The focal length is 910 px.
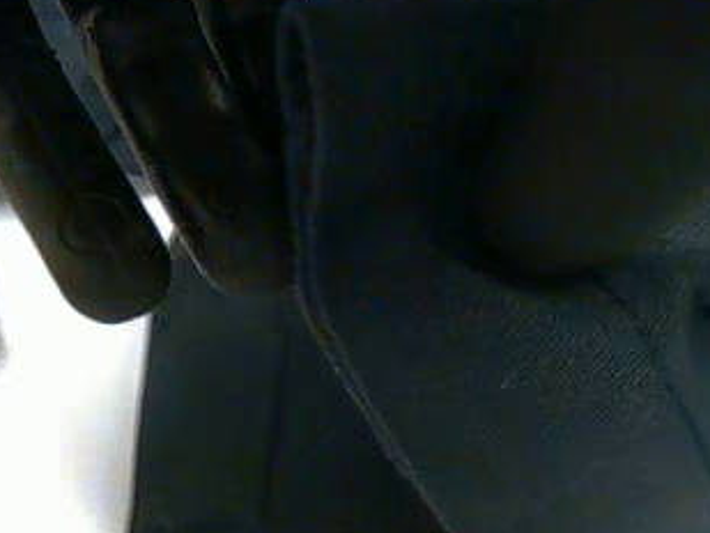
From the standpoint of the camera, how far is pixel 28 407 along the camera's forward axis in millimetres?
234

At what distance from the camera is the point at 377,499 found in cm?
19.6

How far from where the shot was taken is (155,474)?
0.209 meters

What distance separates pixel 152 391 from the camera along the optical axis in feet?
0.736

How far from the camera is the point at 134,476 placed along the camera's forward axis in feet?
0.696

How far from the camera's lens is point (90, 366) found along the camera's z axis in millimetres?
237

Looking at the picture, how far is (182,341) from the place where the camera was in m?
0.231

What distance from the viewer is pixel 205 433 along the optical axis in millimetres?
212

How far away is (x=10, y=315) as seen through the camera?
256 millimetres
